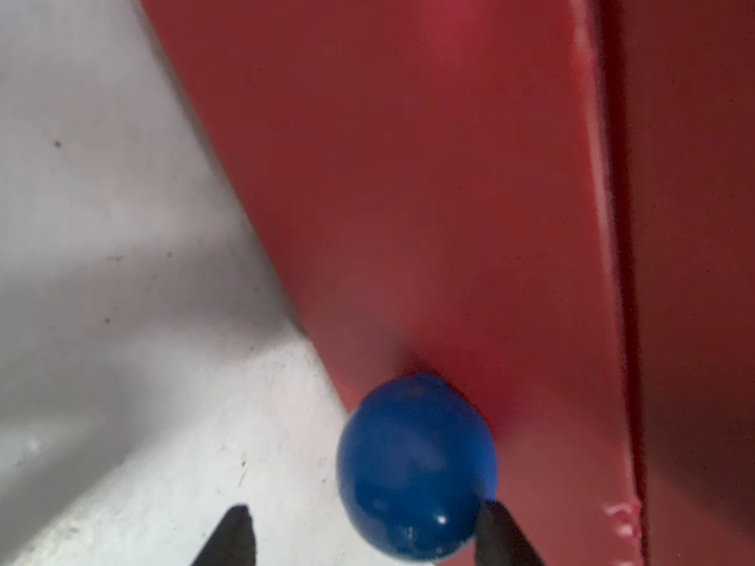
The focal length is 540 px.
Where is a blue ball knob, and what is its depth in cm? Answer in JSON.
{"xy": [415, 445], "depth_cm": 9.6}
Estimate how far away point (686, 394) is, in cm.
7.3
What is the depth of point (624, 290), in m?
0.07
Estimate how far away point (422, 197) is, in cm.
7.7
